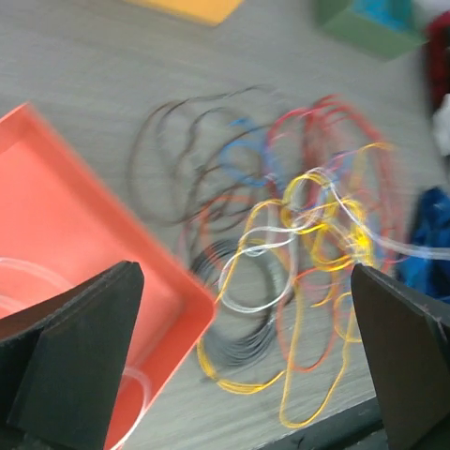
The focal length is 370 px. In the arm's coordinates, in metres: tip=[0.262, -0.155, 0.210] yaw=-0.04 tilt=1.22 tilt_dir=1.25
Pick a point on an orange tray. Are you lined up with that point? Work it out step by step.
Orange tray: pixel (31, 203)
Going straight down, the gripper lands at: (105, 297)
Offset right in the image ≈ -0.062 m
Offset up in the image ≈ 0.068 m
Image right, in the arm's axes = (cos(yaw), sin(yaw)) = (cos(-0.04), sin(-0.04)) = (0.999, -0.040)
Image up, in the arm's axes = (-sin(yaw), cos(yaw)) = (0.040, 0.999)
Move = offset right × image right + offset up × image up = -0.062 × (0.999, -0.040) + 0.068 × (0.040, 0.999) = (-0.059, 0.070) m
Goal = tip + move = (0.262, -0.155) + (-0.059, 0.070) = (0.203, -0.085) m
Length of the move = √((-0.059)² + 0.070²) = 0.092 m
Lined up (within 0.02 m)? 0.092 ≥ 0.02, so no
